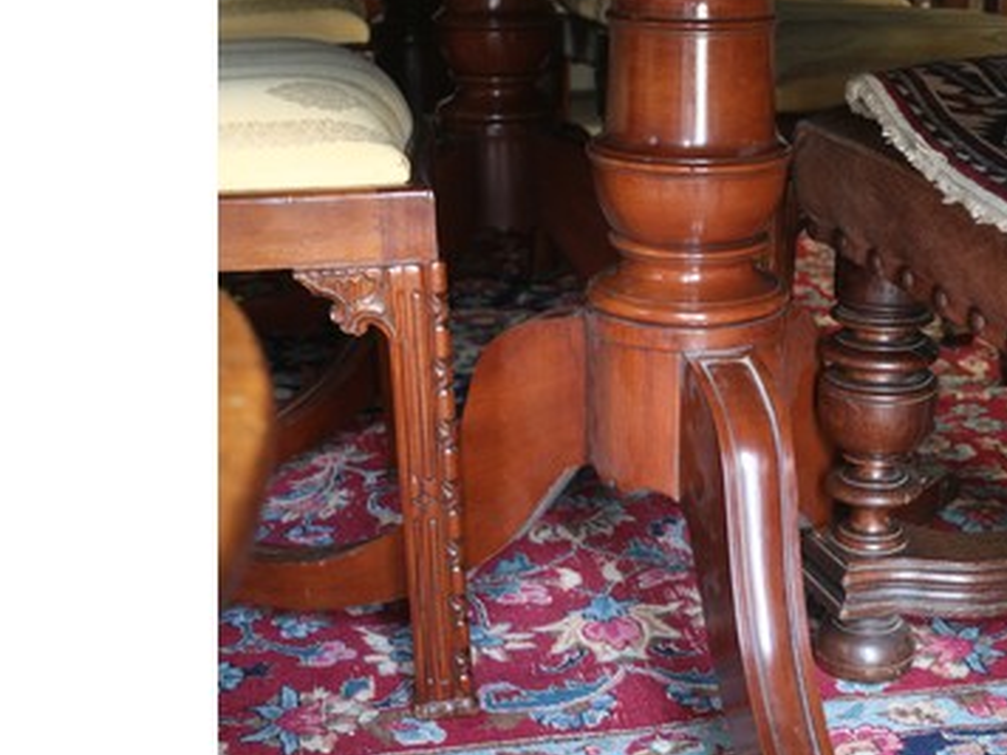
Query: Tell me the actual length of the carved chair leg at (417,459). Give it in metres. Round it.
Result: 0.3 m or so.
Query: Need depth of the wooden chair at (371,278) from the camera. Give it in metres. Round it.
Result: It's roughly 2.0 m from the lens.
Query: teleop here, will the carved chair leg at (417,459) fit between the pads at 0.06 m open?
Result: yes
